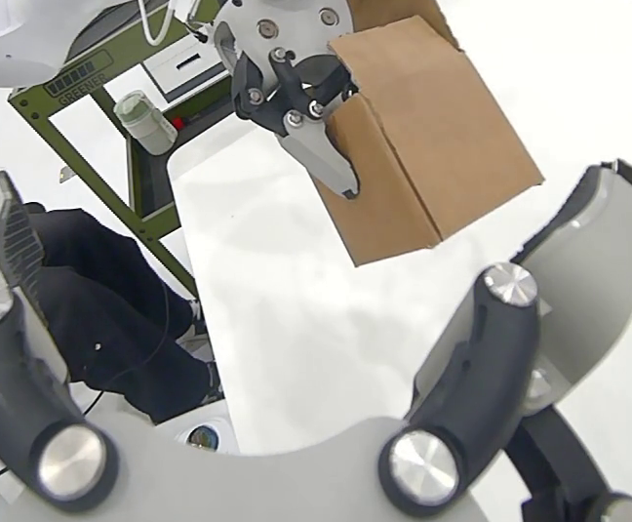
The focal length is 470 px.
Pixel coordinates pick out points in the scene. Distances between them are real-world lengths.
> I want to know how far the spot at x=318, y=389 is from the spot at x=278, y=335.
Around 6.7 cm
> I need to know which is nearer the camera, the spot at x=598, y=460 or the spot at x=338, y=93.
The spot at x=338, y=93
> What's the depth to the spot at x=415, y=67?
Around 23.8 cm
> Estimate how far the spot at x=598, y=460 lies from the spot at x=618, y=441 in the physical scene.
Around 1.8 cm
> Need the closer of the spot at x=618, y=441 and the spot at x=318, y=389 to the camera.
The spot at x=618, y=441
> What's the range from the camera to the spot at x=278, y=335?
Around 47.4 cm
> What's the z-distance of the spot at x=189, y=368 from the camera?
Around 97.2 cm
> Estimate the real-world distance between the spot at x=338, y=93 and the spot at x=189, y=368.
Around 84.0 cm
